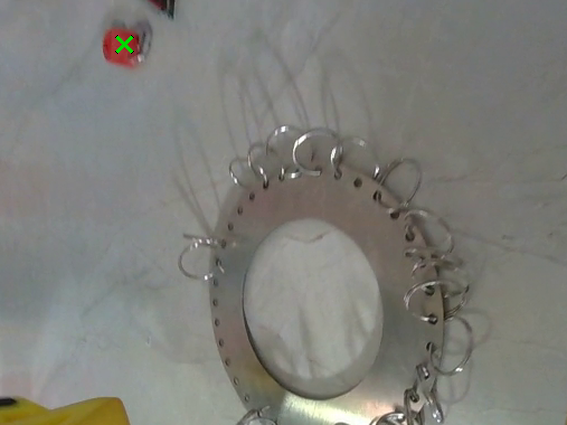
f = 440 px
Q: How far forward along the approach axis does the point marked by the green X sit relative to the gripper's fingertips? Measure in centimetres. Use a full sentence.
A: The approach-axis offset between the TCP and the point marked by the green X is 25.5 cm.
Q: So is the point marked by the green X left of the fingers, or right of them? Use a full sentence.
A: For alignment with the point marked by the green X, the direction of travel is left.
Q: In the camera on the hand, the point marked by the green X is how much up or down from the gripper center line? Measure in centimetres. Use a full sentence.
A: In the wrist camera image, the vertical offset of the point marked by the green X from the gripper's pointing line is 6.9 cm up.
